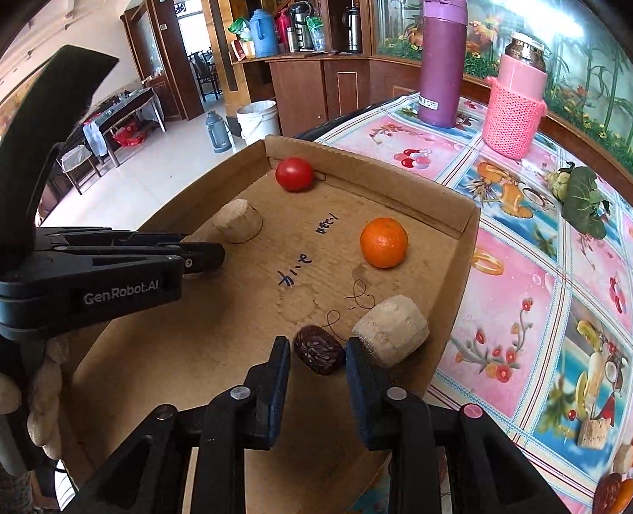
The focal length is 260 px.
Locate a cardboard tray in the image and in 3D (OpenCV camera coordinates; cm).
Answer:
(456,215), at (10.1, -3.1, 16.3)

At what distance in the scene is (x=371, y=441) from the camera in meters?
0.06

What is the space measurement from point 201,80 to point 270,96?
9.026 ft

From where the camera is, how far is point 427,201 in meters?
0.17

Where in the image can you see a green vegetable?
(581, 198)

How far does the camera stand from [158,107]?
102.79 inches

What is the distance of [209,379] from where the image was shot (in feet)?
0.41

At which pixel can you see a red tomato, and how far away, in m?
(295, 174), 0.208 m

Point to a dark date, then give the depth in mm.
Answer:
(320, 355), 119 mm

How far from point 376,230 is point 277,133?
71.61 inches

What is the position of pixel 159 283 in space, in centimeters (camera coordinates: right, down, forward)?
(-5.8, 0.9, 8.2)

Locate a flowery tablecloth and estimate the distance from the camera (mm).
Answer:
[527,290], 144 mm

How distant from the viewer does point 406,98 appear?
1.219ft

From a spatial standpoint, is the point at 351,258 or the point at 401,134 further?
the point at 401,134

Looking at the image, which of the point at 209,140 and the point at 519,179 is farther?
the point at 209,140

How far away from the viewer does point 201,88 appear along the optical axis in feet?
10.54

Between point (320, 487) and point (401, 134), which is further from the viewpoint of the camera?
point (401, 134)

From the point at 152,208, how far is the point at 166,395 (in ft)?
6.25

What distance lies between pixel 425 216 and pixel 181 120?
153.73 inches

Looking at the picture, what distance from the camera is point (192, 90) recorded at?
264.5 cm

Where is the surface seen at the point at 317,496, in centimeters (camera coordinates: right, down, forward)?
(0.1, 11.5, 8.3)

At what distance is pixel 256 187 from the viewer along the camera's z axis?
0.770ft
